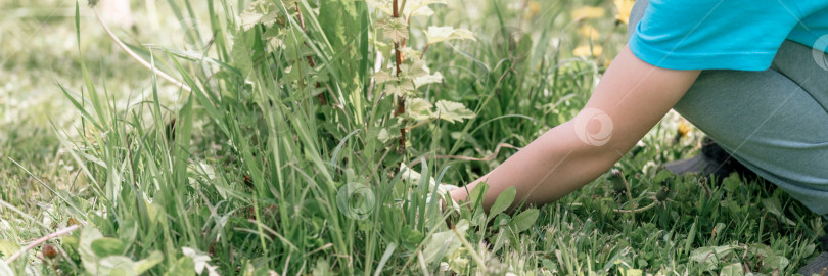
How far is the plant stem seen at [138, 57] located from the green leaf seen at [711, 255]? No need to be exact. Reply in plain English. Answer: They're about 0.8 metres apart.
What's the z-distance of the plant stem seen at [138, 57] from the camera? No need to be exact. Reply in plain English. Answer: Approximately 1.5 metres.
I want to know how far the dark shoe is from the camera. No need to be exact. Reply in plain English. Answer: 1.6 metres.
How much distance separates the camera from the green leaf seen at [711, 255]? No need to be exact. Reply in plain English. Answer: Roughly 1.4 metres.
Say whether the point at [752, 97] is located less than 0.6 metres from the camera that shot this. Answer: no
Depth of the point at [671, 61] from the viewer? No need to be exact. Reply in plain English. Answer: Maybe 1.3 metres.
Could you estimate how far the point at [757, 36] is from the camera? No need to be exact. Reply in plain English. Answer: Estimated at 1.2 metres.
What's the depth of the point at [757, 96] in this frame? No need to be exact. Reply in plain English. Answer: About 1.3 metres.
